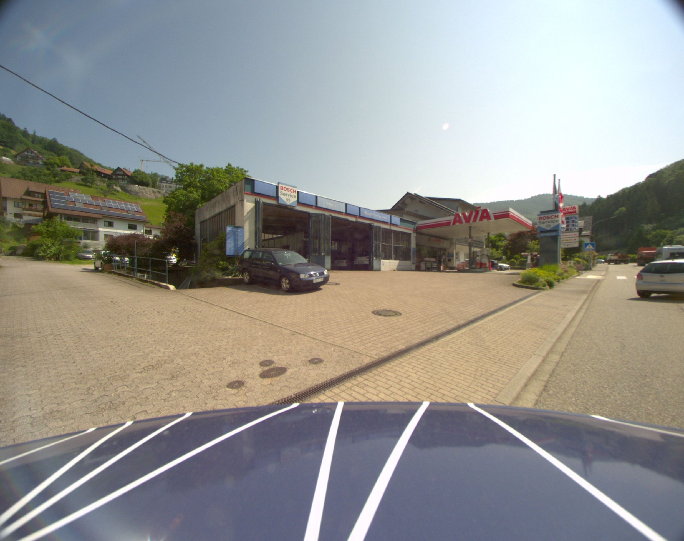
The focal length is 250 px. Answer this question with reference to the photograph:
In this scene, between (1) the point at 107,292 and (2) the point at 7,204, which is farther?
(2) the point at 7,204

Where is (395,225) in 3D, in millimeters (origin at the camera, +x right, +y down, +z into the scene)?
(4732, -3962, 22468)

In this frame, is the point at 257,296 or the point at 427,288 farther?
the point at 427,288

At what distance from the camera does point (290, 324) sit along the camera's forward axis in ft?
19.2

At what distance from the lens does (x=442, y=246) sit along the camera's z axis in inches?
1175

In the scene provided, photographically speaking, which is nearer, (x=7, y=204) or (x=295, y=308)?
(x=295, y=308)

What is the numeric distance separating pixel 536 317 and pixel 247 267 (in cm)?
975

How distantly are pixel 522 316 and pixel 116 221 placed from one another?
73.3 meters

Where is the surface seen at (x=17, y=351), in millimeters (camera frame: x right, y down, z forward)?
(-5198, 1287, 4002)

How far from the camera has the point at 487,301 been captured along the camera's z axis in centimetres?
858

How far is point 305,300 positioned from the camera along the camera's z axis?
8278mm

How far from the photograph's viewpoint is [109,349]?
423 cm

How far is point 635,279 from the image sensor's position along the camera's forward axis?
9633 mm

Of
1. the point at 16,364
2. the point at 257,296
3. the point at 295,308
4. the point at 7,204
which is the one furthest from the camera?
the point at 7,204

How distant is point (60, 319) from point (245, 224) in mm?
8531

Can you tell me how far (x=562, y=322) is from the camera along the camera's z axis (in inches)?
248

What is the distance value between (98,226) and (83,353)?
6669 centimetres

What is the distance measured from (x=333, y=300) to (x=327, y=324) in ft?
7.71

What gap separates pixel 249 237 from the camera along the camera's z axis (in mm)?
13486

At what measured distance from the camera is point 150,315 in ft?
20.5

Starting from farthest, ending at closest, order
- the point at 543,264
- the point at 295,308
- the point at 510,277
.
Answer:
1. the point at 543,264
2. the point at 510,277
3. the point at 295,308

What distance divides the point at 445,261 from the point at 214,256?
26197 millimetres

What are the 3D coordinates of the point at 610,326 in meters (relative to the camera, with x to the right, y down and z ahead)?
(6.31, 1.32, 5.93)
